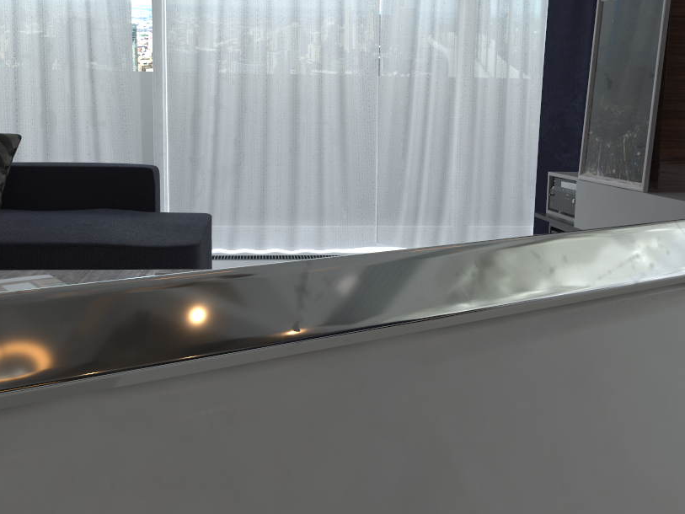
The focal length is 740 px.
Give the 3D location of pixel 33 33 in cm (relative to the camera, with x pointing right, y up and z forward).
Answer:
(-161, 116, 378)

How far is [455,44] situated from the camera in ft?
12.8

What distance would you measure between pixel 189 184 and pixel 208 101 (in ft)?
1.48

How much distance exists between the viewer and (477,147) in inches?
161

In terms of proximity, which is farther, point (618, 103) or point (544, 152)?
point (544, 152)

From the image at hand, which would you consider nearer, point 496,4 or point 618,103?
point 618,103

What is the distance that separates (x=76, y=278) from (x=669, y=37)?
1925 mm

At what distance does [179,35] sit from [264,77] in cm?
49

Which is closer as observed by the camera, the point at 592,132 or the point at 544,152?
the point at 592,132

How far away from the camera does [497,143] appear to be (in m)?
4.04

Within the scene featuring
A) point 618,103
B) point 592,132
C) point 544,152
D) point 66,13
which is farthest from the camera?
point 544,152

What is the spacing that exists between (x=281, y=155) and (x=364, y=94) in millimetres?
549

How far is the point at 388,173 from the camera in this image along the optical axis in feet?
13.3

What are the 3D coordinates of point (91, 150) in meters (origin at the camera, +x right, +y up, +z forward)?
(-1.33, 0.57, 3.90)

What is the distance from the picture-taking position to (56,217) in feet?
9.40

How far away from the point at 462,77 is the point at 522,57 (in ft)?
1.13

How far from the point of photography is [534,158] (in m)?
4.14

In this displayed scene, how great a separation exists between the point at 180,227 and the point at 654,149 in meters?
1.73

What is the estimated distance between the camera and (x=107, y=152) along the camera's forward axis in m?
3.89

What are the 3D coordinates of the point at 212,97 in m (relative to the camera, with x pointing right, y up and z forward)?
(-0.68, 0.84, 3.87)

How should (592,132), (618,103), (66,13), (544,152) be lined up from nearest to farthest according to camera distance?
(618,103), (592,132), (66,13), (544,152)

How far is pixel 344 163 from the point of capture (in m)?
3.96

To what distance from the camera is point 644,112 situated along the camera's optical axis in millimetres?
2454
